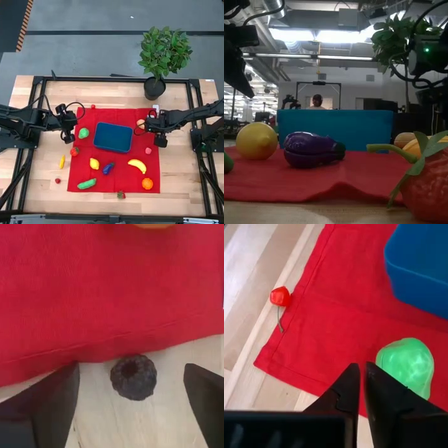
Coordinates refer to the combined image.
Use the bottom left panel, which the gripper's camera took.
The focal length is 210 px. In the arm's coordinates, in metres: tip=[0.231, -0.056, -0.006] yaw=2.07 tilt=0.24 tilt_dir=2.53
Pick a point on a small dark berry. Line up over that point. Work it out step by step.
Small dark berry: at (132, 377)
Spot straight below the gripper: (133, 377)
Gap right in the picture ≈ -0.003 m
Gap up in the picture ≈ 0.004 m
Picture right, in the arm's axes = (cos(yaw), sin(yaw)) = (cos(2.07), sin(2.07)) = (-0.479, 0.878)
Picture up, in the arm's axes = (-sin(yaw), cos(yaw)) = (-0.878, -0.479)
Move = gap right × picture right + gap up × picture up = -0.003 × (-0.479, 0.878) + 0.004 × (-0.878, -0.479) = (-0.002, -0.005) m
Goal = tip + move = (0.231, -0.056) + (-0.002, -0.005) = (0.229, -0.061) m
Distance to move = √((-0.002)² + (-0.005)²) = 0.005 m
Lined up to begin with (within 0.02 m)? 0.005 < 0.02, so yes
